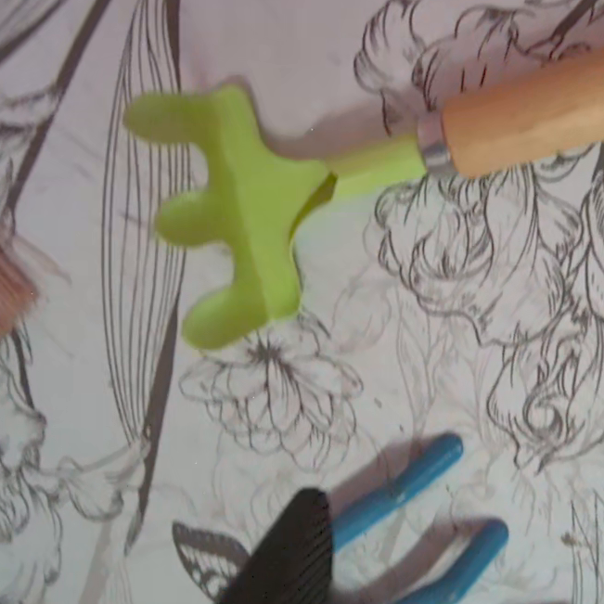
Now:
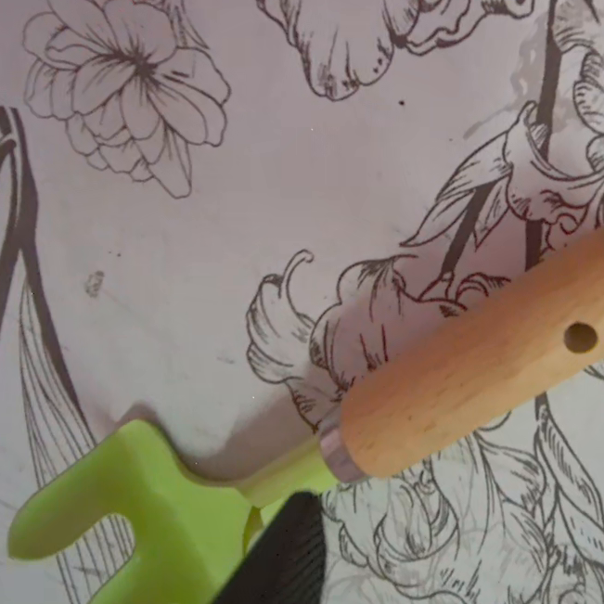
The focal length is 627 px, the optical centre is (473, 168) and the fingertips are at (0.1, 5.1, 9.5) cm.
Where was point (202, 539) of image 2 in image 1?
[253, 216]
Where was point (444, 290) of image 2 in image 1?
[550, 50]
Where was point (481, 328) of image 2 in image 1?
[594, 60]
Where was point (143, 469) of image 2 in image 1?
[222, 134]
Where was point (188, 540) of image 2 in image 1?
[240, 213]
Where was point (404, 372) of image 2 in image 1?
[507, 89]
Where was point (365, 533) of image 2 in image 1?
[406, 245]
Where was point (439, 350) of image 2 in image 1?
[548, 73]
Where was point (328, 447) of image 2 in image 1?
[424, 129]
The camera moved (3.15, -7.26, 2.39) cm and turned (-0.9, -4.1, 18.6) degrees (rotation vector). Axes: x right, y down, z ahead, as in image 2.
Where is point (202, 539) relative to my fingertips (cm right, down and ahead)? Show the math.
Same point in image 1: (253, 216)
Lens distortion: small
With the camera's turn undone = (253, 216) rotated by (0.9, 4.1, -18.6) degrees = (326, 264)
Parallax in y = 264 - 539 = -275 px
Pixels from centre = 264 - 168 = 96 px
Depth = (focal length * move down - pixels from centre * move ahead) / parallax = (627 * (-7.26) - 96 * 2.39) / (-275) = (-4552.02 - 229.44) / (-275) = -4781.46 / (-275) = 17.4 cm
Right of the camera ~ -7.5 cm
Down from the camera ~ 9.6 cm
From the fingertips = (right, down, depth) - fingertips = (-7.5, 9.6, 17.4) - (0.1, 5.1, 9.5) = (-7.6, 4.5, 7.9) cm
Is that point where the fingertips would close? no
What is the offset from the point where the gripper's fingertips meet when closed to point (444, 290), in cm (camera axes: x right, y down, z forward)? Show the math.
Same point in image 1: (550, 50)
Lens distortion: small
With the camera's turn undone = (550, 50) rotated by (0.9, 4.1, -18.6) degrees = (552, 13)
Parallax in y = 13 - 290 = -277 px
Pixels from centre = 13 - 168 = -155 px
Depth = (focal length * move down - pixels from centre * move ahead) / parallax = (627 * (-7.26) - (-155) * 2.39) / (-277) = (-4552.02 - (-370.45)) / (-277) = -4181.57 / (-277) = 15.1 cm
Right of the camera ~ -0.7 cm
Down from the camera ~ 2.7 cm
From the fingertips = (right, down, depth) - fingertips = (-0.7, 2.7, 15.1) - (0.1, 5.1, 9.5) = (-0.8, -2.4, 5.6) cm
Is that point where the fingertips would close? no
